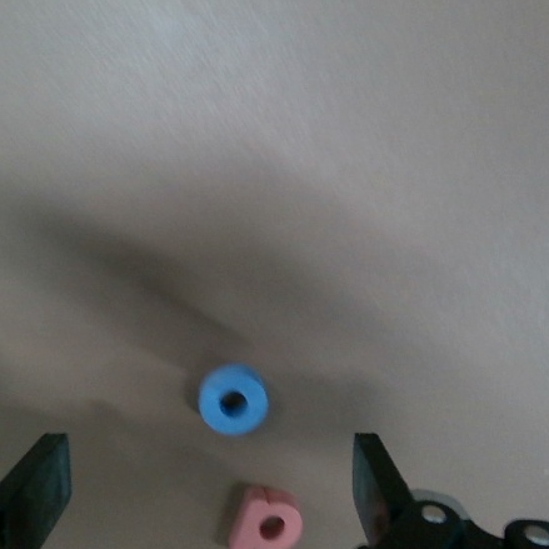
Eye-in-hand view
Input: Sideways move to line up with the salmon-pink foam p-shaped letter, please. (in cm) Return JSON. Count right as positive.
Output: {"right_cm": 2.1}
Input: what's the forward distance to the salmon-pink foam p-shaped letter from the fingertips along the approach axis
(in cm) Return JSON.
Output: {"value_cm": 3.3}
Input: Based on the wrist camera image, which vertical direction must the end effector shift to point directly at the salmon-pink foam p-shaped letter? Return JSON.
Output: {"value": "down"}
